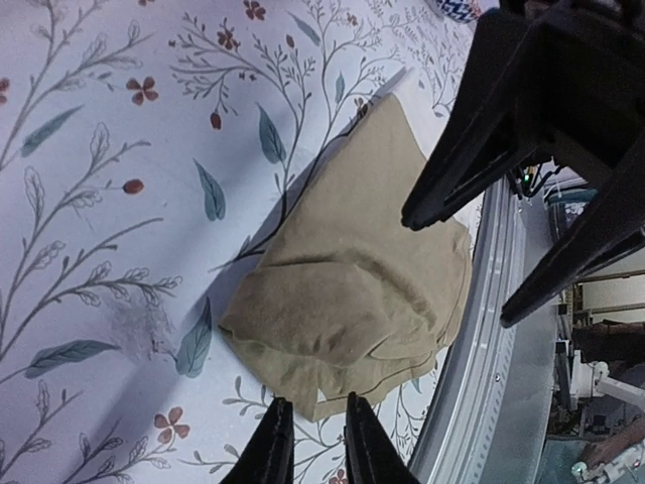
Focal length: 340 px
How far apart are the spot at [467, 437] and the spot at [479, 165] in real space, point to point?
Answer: ~27.9 cm.
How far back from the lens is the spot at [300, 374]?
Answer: ~14.5 cm.
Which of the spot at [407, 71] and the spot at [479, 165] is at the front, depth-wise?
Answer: The spot at [479, 165].
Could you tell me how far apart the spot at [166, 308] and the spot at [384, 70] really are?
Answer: ~24.0 cm.
